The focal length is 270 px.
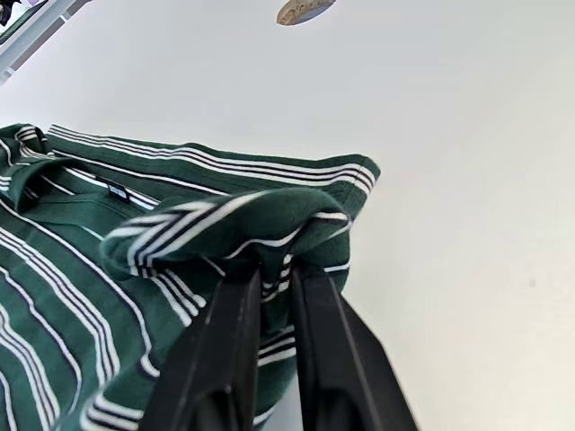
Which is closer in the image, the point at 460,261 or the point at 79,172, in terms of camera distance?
the point at 460,261

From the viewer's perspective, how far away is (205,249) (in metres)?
0.09

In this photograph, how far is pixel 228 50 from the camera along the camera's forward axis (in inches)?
10.21

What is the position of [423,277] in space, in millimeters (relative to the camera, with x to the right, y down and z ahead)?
(60, 19, 120)

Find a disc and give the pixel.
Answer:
(304, 10)

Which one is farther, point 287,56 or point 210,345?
point 287,56

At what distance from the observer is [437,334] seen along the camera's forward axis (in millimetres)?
110

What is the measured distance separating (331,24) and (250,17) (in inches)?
3.91

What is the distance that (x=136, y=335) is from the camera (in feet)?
0.46

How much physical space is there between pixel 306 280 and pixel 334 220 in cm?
2.3

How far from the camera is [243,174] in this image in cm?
16.9

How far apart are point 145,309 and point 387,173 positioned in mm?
147

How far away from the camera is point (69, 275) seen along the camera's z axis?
0.18 meters

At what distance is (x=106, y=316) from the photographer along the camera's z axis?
0.15 m

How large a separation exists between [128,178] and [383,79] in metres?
0.19

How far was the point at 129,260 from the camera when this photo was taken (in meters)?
0.11

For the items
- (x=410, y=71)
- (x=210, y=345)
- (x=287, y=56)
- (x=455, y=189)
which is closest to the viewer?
(x=210, y=345)

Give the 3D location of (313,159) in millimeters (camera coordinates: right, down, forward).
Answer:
(16, -45, 163)
